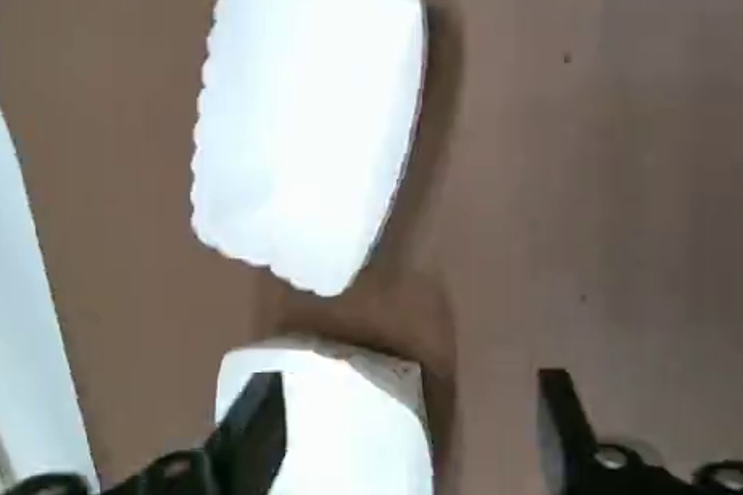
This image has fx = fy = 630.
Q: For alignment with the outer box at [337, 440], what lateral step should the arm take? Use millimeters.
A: left 43 mm
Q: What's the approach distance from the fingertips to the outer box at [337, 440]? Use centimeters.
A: 11.6 cm
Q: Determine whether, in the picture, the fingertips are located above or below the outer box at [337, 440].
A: above
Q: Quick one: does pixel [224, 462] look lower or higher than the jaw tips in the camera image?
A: lower
